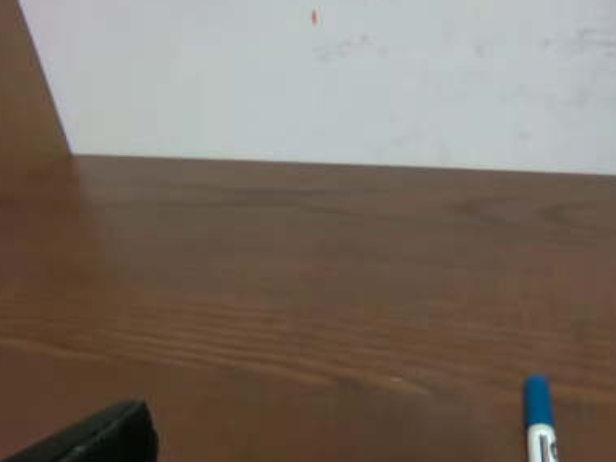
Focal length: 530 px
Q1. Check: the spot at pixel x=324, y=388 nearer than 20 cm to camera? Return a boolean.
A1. false

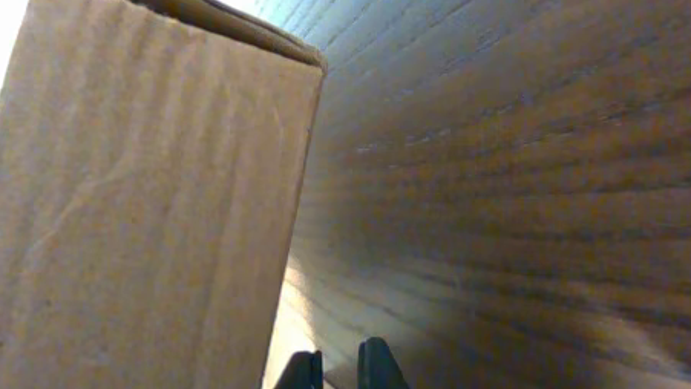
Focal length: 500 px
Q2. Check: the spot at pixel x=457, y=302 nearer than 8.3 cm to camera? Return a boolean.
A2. false

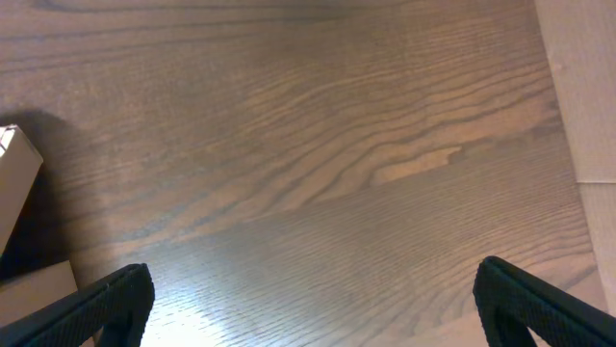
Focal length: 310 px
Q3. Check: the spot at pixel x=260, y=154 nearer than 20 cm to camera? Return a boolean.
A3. false

